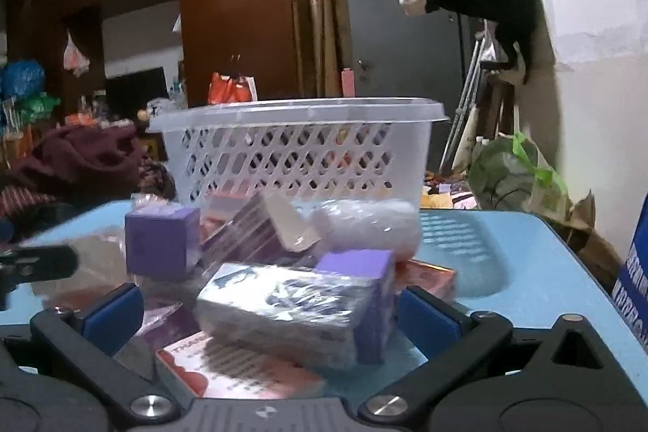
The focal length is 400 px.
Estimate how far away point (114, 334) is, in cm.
10.4
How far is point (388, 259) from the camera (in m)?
0.21
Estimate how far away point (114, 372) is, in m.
0.07
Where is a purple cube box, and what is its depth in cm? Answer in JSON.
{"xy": [161, 240], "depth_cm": 23.2}
